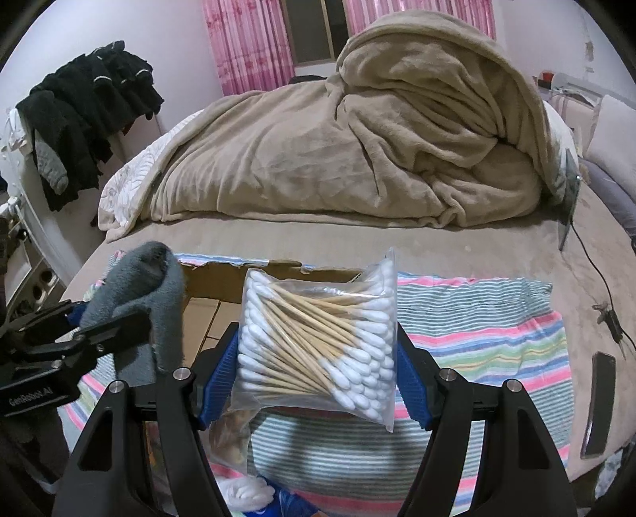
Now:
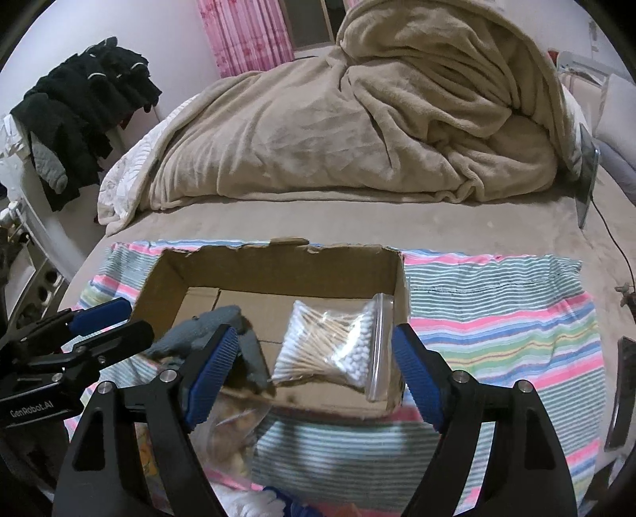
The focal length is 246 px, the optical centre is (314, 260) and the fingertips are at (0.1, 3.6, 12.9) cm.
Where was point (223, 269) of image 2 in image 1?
[225, 283]
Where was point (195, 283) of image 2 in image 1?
[199, 293]
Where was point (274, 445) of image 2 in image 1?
[267, 438]
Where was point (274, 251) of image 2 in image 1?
[272, 271]
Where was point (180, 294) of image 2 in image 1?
[183, 302]
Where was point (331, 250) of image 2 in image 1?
[320, 272]
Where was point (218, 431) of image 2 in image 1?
[219, 423]
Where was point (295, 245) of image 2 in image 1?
[290, 266]
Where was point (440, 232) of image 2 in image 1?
[420, 255]
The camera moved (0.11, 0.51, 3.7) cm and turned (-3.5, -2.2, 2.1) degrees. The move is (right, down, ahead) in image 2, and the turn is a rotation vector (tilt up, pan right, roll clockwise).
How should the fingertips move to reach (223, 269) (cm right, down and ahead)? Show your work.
In image 1: (225, 283)
Lens distortion: small
Without the rotation = (225, 283) rotated by (3.5, 2.2, -2.1) degrees = (236, 271)
Shift in x = 236 − 223 = 13 px
Pixels from centre = 236 − 314 = -78 px
Depth = (focal length × move right − pixels from centre × move ahead) ÷ shift = (246 × 0.11 − (-78) × 3.7) ÷ 13 = (27.06 − (-288.6)) ÷ 13 = 315.66 ÷ 13 = 24.3 cm
Right of the camera ≈ -9.5 cm
Down from the camera ≈ 1.0 cm
Offset = (right, down, depth) − fingertips = (-9.5, 1.0, 24.3) − (0.1, 3.6, 12.9) = (-9.6, -2.6, 11.4) cm
Would closing now pinch that exact spot? no
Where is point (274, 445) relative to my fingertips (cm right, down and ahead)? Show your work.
In image 1: (267, 438)
Lens distortion: noticeable, but triangulation still works here
Without the rotation = (267, 438) rotated by (3.5, 2.2, -2.1) degrees = (284, 416)
Shift in y = 416 − 445 = -29 px
Pixels from centre = 416 − 260 = 156 px
Depth = (focal length × move down − pixels from centre × move ahead) ÷ shift = (246 × 0.51 − 156 × 3.7) ÷ (-29) = (125.46 − 577.2) ÷ (-29) = -451.74 ÷ (-29) = 15.6 cm
Right of the camera ≈ -3.3 cm
Down from the camera ≈ 15.0 cm
Offset = (right, down, depth) − fingertips = (-3.3, 15.0, 15.6) − (0.1, 3.6, 12.9) = (-3.4, 11.4, 2.7) cm
Would closing now pinch that exact spot? no
